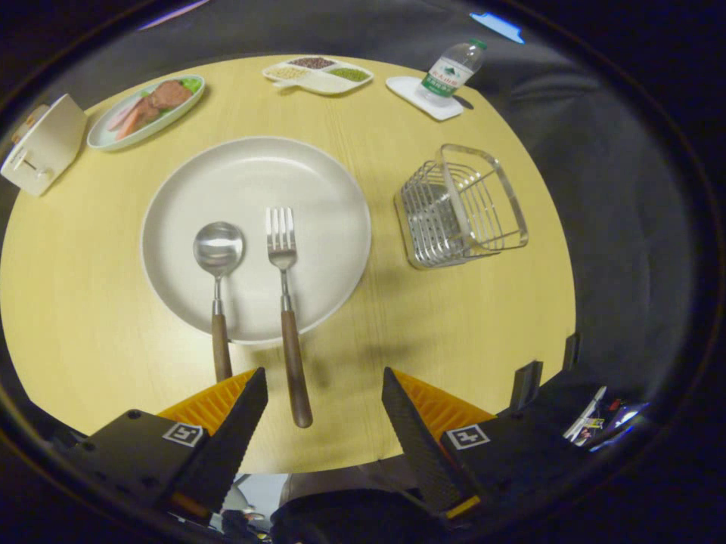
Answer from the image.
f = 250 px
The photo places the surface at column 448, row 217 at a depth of 0.188 m.
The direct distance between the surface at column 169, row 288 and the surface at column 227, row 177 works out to 0.130 m.
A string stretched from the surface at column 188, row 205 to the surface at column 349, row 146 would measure 0.196 m.
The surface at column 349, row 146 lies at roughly 0.264 m from the camera.
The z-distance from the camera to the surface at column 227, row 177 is 0.196 m.
